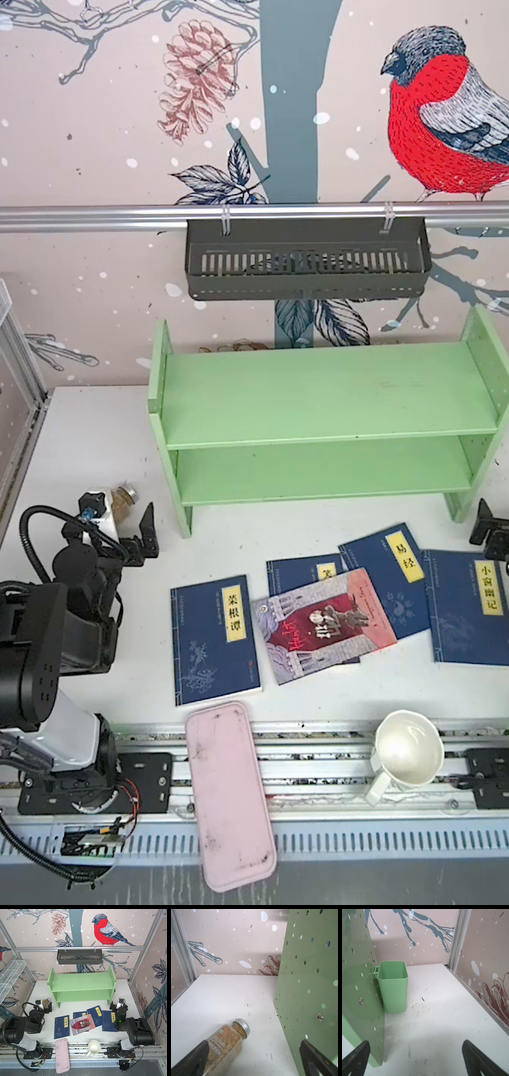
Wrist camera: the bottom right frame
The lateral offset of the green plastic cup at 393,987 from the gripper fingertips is 4.4 centimeters to the left.
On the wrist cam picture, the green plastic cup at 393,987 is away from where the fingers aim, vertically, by 0.9 centimeters up.
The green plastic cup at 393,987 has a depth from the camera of 18.8 centimeters.
